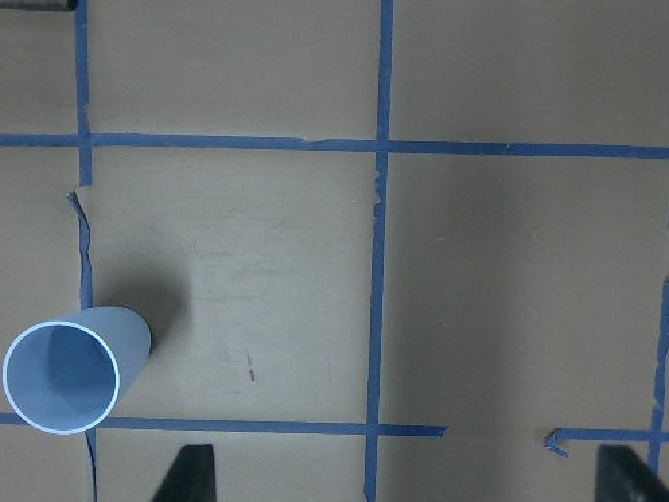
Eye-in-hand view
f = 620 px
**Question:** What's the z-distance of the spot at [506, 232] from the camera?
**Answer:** 50.7 cm.

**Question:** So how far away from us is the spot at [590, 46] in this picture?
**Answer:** 48.4 cm.

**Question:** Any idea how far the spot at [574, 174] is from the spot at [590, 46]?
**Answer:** 10.1 cm.

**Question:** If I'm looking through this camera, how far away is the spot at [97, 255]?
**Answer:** 52.4 cm.

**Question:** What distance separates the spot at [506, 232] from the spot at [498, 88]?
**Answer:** 11.6 cm.

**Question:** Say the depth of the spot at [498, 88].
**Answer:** 49.2 cm.

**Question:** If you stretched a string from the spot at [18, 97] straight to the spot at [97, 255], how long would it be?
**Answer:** 14.1 cm.

